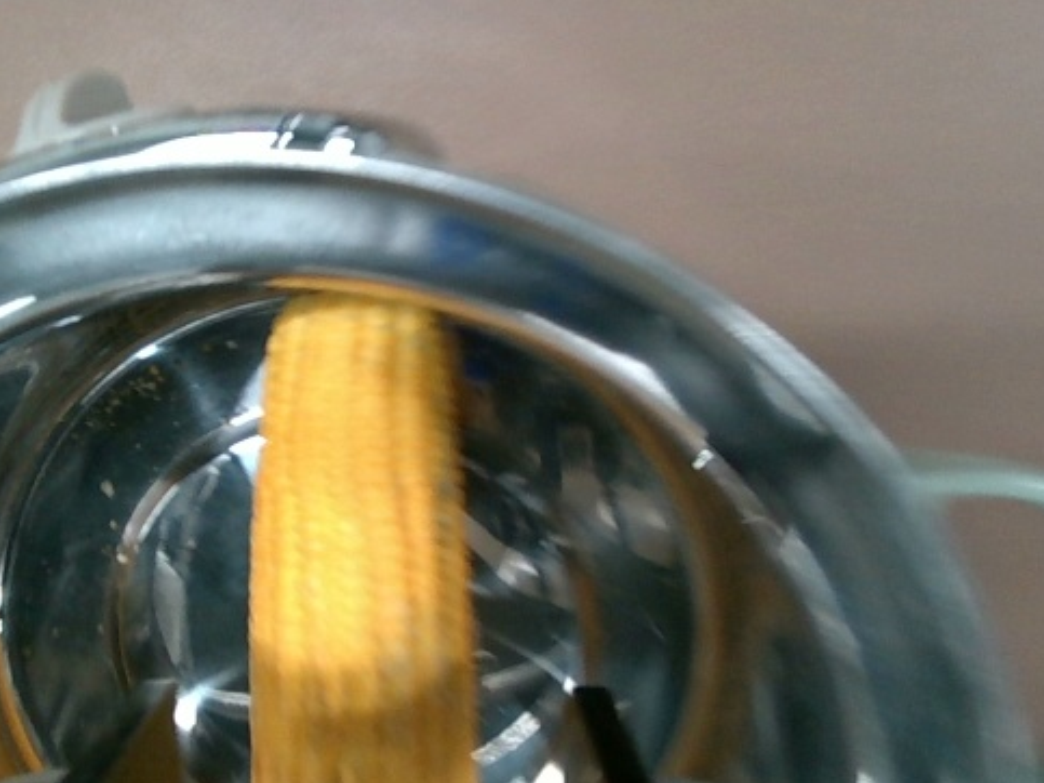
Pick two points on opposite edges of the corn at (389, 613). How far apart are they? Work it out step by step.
True span: about 4.3 cm
Endpoints: (251, 613), (470, 613)
Span in the image = 470 - 251 = 219 px
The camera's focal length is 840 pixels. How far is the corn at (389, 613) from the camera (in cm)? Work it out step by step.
Depth = focal length * true span / span in the image = 840 * 4.3 / 219 = 16.5 cm
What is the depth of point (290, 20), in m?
0.241
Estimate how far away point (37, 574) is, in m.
0.206
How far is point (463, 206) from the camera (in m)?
0.127
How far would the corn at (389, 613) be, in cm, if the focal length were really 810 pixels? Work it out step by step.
Depth = focal length * true span / span in the image = 810 * 4.3 / 219 = 15.9 cm
